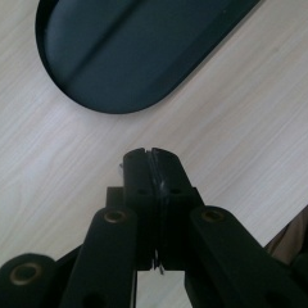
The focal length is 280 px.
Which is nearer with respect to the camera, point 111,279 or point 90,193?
point 111,279

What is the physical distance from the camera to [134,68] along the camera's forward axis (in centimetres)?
28.8

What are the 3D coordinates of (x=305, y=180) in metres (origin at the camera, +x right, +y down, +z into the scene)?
(0.167, 0.029, 0.328)

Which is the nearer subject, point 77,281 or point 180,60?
point 77,281

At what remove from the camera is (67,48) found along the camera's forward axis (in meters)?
0.27

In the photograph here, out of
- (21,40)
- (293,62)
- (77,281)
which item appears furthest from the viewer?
(293,62)

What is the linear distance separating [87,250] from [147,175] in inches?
1.57

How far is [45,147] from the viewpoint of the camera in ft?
0.94

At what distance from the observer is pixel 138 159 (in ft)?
0.37

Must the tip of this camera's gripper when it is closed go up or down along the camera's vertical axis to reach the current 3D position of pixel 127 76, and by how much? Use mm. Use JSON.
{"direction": "up", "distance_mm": 88}

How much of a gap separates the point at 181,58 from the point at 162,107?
0.175 feet

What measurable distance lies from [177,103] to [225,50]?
0.07m

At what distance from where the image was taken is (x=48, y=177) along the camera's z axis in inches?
11.41

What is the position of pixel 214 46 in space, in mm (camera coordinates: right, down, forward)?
(62, -111, 297)

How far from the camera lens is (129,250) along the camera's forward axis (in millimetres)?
60

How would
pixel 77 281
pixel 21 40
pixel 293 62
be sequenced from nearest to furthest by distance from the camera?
pixel 77 281
pixel 21 40
pixel 293 62

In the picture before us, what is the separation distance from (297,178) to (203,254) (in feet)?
0.98

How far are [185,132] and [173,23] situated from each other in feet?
0.37

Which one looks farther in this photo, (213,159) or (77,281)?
(213,159)

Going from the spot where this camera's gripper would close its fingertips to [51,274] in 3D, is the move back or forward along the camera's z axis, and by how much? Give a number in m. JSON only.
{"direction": "back", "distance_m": 0.060}

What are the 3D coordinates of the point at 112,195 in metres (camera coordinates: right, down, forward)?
(-0.014, 0.014, 0.093)

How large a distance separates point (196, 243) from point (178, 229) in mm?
14

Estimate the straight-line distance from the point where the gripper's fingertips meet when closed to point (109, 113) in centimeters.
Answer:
18.3

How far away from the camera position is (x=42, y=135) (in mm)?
284

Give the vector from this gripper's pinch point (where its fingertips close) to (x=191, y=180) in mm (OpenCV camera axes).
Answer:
(44, 21, 198)

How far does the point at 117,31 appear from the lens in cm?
28.0

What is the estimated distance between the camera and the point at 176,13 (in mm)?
286
